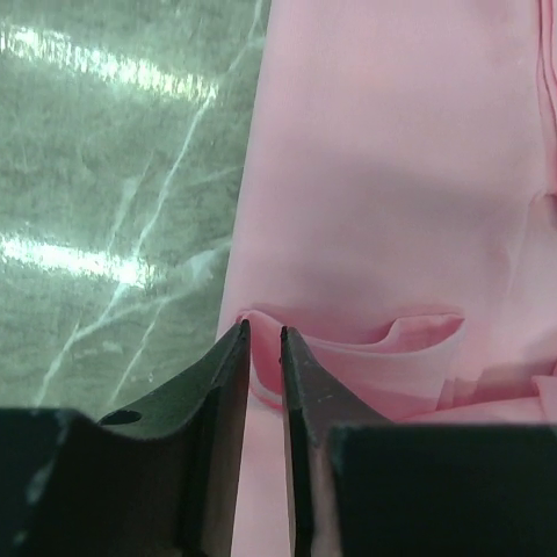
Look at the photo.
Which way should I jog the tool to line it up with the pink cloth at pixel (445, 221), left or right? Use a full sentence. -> To reach the pink cloth at pixel (445, 221), the hand has to go right.
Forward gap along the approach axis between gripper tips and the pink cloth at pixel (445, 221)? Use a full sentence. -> Looking down the gripper's axis, the fingertips are behind the pink cloth at pixel (445, 221) by 0.07 metres.
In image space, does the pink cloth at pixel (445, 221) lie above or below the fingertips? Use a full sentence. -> In the frame, the pink cloth at pixel (445, 221) is above the fingertips.
